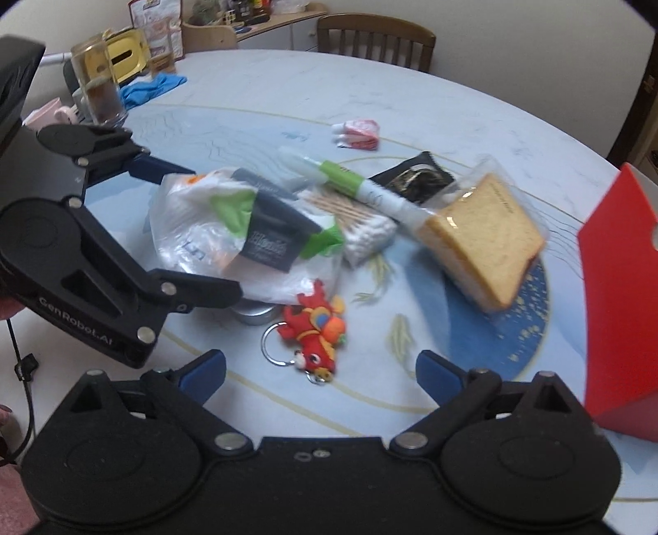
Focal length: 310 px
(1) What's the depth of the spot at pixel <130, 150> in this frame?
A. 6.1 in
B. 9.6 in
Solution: A
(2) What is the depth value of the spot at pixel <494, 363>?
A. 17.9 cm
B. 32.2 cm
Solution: A
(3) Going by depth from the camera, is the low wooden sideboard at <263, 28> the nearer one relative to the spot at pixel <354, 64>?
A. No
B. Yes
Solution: A
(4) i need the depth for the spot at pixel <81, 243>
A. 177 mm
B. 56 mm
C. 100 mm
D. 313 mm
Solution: C
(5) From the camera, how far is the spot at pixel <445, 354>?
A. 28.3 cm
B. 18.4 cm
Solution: B
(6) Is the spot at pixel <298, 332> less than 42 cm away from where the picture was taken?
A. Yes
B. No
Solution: A
